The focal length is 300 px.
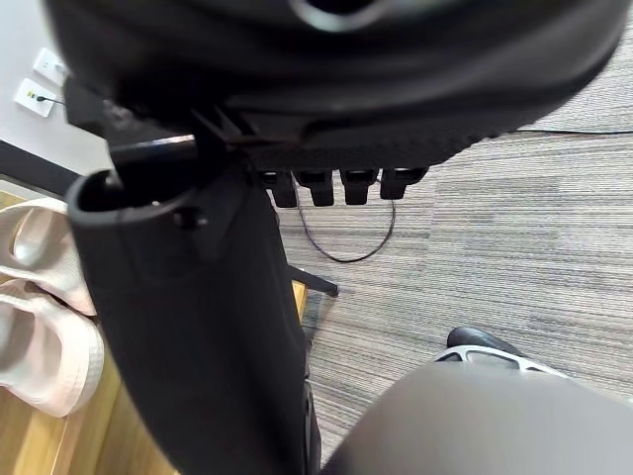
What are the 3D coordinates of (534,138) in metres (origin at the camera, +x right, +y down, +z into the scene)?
(0.415, -0.201, 0.576)

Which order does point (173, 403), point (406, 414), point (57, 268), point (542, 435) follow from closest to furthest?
point (173, 403) < point (542, 435) < point (406, 414) < point (57, 268)

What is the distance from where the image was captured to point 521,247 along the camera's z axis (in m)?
0.53

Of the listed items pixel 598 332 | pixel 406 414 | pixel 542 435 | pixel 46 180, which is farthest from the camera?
pixel 598 332

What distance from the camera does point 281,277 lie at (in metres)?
0.06

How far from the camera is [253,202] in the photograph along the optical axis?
5.7 centimetres

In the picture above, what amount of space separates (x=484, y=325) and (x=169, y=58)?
60.1 centimetres

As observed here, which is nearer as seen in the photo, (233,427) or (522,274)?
(233,427)

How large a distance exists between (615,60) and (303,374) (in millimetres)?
824

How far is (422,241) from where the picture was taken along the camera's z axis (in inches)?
24.44

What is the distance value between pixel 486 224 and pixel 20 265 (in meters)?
0.69

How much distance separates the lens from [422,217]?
0.64 metres

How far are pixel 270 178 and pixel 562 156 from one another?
2.185ft

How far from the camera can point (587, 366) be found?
1.467 feet

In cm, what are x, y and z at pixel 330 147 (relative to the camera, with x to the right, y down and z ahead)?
(0.2, -1.9, 6.0)

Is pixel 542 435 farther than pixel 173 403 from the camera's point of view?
Yes

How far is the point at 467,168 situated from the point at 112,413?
0.69m

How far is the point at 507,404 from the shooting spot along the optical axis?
0.360 feet

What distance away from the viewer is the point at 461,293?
55.7 cm

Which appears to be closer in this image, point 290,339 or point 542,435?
point 290,339

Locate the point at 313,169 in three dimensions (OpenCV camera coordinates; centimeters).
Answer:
(-0.2, -1.7, 7.1)

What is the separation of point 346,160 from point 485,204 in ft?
2.00

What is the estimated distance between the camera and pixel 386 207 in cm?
68.8
